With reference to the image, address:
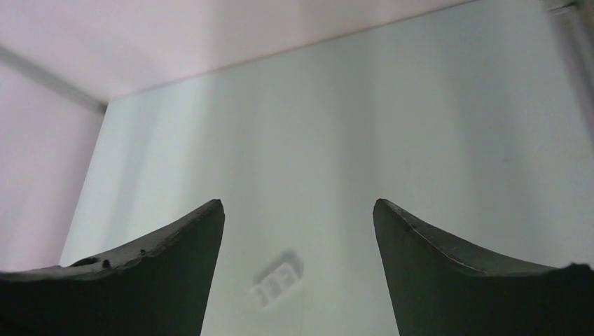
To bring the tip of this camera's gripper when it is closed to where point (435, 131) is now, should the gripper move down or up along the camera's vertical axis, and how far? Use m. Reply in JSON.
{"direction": "up", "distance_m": 0.080}

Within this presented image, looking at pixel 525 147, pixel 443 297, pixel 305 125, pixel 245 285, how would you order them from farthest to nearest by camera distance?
pixel 305 125 > pixel 245 285 > pixel 525 147 > pixel 443 297

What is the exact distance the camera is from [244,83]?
0.725 meters

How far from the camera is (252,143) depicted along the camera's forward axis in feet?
2.133

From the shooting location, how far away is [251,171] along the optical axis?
2.053 ft

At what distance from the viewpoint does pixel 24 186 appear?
0.755 metres

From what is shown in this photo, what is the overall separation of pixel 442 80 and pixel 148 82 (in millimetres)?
733

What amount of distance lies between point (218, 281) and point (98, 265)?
0.545 metres

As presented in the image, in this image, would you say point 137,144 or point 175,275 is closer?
point 175,275

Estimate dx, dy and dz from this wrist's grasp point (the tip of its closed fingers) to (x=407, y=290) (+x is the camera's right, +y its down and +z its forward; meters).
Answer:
(0.038, 0.024, -0.047)

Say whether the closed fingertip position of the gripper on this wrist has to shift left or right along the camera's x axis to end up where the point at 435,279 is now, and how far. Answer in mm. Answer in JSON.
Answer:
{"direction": "right", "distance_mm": 38}

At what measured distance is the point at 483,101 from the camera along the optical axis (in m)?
0.491

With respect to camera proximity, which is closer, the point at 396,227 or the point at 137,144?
the point at 396,227

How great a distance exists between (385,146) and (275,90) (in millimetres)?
289

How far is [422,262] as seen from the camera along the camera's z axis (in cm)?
9.0

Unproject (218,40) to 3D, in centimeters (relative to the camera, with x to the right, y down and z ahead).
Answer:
(-18.2, -29.3, 67.9)

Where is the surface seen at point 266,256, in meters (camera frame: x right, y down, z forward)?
(-0.060, 0.158, 0.546)

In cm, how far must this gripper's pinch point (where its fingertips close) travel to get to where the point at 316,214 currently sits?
39.2

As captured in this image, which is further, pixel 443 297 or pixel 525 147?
pixel 525 147

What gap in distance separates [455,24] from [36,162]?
3.426 ft

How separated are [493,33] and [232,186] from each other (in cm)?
56.5

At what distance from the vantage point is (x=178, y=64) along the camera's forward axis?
0.757 meters

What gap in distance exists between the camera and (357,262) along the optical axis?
0.480 meters

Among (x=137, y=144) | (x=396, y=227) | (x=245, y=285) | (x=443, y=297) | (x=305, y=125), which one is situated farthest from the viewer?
(x=137, y=144)

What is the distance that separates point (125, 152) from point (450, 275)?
0.900 m

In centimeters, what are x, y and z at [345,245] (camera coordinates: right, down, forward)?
(7.6, 12.6, 49.8)

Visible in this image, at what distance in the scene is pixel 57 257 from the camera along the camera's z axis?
800mm
